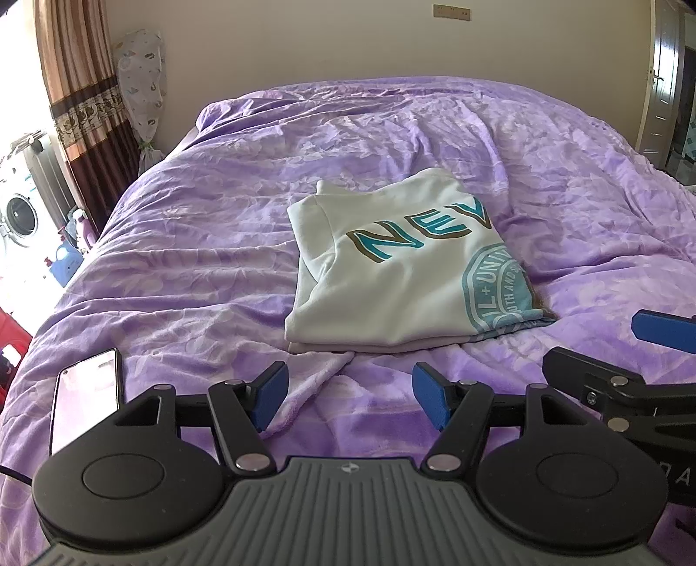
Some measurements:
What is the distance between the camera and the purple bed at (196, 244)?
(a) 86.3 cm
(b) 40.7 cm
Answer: (b) 40.7 cm
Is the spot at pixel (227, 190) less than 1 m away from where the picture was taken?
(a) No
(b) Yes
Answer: (b) Yes
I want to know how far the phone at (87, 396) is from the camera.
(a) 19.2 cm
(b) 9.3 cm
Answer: (a) 19.2 cm
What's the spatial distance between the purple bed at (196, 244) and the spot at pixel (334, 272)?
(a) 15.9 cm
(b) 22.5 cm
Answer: (b) 22.5 cm
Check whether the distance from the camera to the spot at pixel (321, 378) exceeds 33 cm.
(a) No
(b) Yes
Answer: (a) No
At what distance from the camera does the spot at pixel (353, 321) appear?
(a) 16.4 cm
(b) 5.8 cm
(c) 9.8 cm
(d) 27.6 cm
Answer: (d) 27.6 cm
